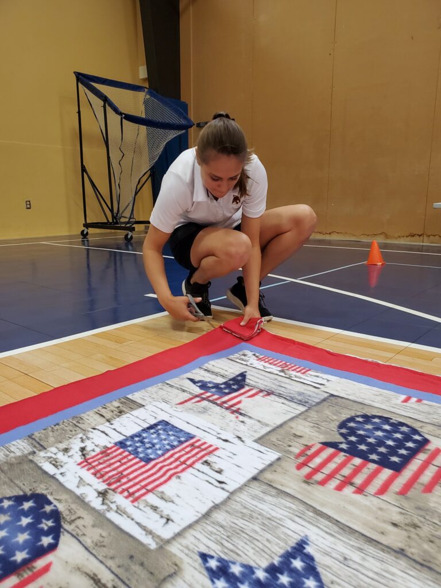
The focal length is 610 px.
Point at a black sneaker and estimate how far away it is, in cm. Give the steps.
Position in the image: (241, 298)
Endpoints: (230, 287), (271, 317)
Size in pixels = sqrt((271 - 230)^2 + (317 - 287)^2) = 51 px
Real size ≈ 21.9 cm
Distance from the camera = focal length * real size / size in pixels = 610 * 21.9 / 51 = 261.9 cm
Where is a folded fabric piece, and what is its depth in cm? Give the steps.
Position in the image: (243, 329)
Endpoints: (221, 328), (262, 326)
Size in pixels = sqrt((262 - 221)^2 + (328 - 326)^2) = 41 px
Real size ≈ 15.5 cm
Distance from the camera = focal length * real size / size in pixels = 610 * 15.5 / 41 = 230.6 cm
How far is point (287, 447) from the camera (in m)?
1.731
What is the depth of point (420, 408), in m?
1.858
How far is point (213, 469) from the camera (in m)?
1.669
